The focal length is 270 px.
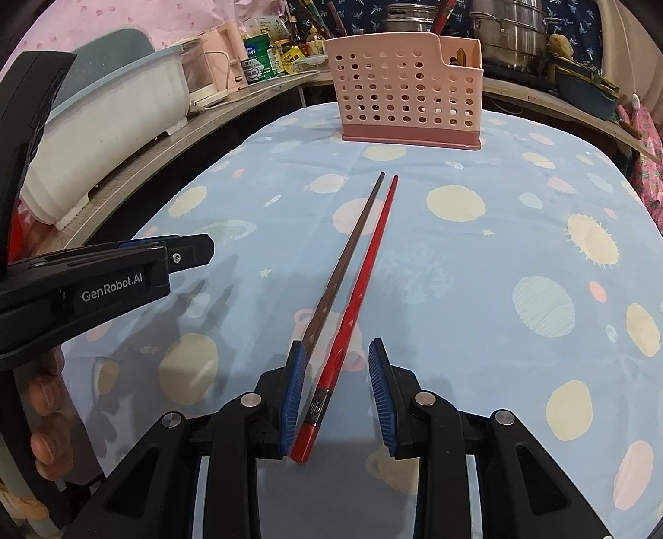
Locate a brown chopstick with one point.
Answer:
(347, 255)

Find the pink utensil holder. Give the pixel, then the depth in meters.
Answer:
[404, 92], 0.252 meters

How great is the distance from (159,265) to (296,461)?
0.10m

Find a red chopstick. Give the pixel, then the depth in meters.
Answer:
(370,269), 0.172 meters

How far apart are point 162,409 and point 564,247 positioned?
31.4 centimetres

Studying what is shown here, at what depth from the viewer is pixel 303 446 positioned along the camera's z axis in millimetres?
105

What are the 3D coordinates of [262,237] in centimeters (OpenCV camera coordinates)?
(-5.8, -2.8, 22.0)

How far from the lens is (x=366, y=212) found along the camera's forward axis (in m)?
0.21

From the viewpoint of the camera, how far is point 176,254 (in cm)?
12.3

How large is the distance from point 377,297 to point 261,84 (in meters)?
0.73

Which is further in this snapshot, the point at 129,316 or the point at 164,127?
the point at 164,127

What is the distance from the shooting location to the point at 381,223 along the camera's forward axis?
20.0 centimetres

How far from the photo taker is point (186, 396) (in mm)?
135

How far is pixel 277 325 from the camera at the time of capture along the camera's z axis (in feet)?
0.52

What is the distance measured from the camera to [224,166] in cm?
35.8

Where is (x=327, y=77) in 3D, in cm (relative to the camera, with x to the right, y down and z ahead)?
(-1.4, -56.4, 63.9)

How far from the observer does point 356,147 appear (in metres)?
0.31

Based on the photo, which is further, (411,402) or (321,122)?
(321,122)

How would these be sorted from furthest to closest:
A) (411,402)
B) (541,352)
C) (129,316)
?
(129,316) > (541,352) > (411,402)

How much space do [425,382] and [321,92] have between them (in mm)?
879
